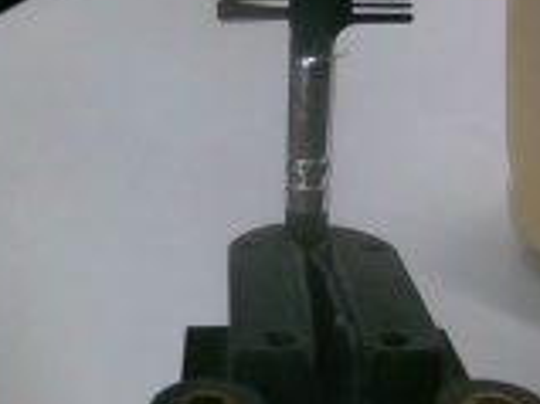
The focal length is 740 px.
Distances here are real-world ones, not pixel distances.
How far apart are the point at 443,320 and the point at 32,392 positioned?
0.154 meters

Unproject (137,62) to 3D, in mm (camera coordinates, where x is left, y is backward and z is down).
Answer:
(84, -468, -87)

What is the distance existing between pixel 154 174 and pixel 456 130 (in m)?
0.147

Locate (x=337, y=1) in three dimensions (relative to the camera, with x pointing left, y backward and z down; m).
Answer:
(-0.008, -0.088, -0.023)

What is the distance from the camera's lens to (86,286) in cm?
31.3

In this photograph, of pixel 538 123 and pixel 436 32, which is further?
pixel 436 32

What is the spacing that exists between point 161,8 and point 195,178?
0.697 ft

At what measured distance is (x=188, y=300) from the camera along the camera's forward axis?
294 millimetres

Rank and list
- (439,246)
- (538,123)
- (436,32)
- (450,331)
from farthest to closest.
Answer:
(436,32) → (439,246) → (450,331) → (538,123)

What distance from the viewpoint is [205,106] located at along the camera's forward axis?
0.409 metres

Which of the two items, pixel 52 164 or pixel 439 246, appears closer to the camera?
pixel 439 246

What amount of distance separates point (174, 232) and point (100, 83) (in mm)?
167

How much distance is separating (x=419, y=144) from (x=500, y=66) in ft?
0.239

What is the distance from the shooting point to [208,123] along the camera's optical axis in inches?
15.51

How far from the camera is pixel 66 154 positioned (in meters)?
0.402

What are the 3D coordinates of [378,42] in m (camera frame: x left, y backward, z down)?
(-0.060, -0.424, -0.089)

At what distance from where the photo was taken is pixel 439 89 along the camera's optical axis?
14.72 inches

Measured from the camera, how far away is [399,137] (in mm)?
350

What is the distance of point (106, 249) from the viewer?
330mm

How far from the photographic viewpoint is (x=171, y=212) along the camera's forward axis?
341 mm

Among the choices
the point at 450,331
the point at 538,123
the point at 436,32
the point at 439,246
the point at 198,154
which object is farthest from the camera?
the point at 436,32

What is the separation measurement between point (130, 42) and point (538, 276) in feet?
1.062
